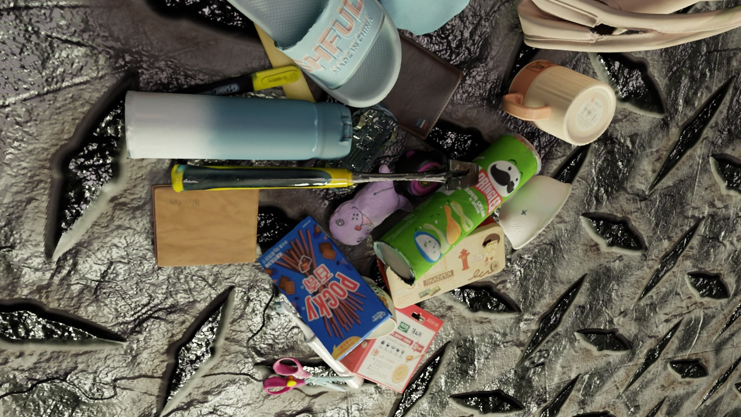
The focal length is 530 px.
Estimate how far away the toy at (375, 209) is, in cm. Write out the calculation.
Edge pixels: (332, 237), (400, 194)
Physical span across the line of sight ~ 10.1 cm
Span in the image = sqrt((400 - 332)**2 + (237 - 194)**2) = 80 px
Depth = focal length * physical span / span in the image = 530 * 10.1 / 80 = 66.9 cm
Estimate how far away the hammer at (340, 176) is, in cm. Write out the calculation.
Edge pixels: (170, 178), (478, 174)
Physical span across the line of sight ~ 32.8 cm
Span in the image = sqrt((478 - 170)**2 + (178 - 174)**2) = 308 px
Depth = focal length * physical span / span in the image = 530 * 32.8 / 308 = 56.4 cm
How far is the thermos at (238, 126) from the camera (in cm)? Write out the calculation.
Edge pixels: (125, 123), (353, 129)
Physical span across the line of sight ~ 22.8 cm
Span in the image = sqrt((353 - 125)**2 + (129 - 123)**2) = 228 px
Depth = focal length * physical span / span in the image = 530 * 22.8 / 228 = 53.0 cm
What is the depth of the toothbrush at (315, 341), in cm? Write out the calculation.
Edge pixels: (277, 302), (360, 386)
Physical span across the line of sight ~ 16.9 cm
Span in the image = sqrt((360 - 277)**2 + (386 - 302)**2) = 118 px
Depth = focal length * physical span / span in the image = 530 * 16.9 / 118 = 75.9 cm
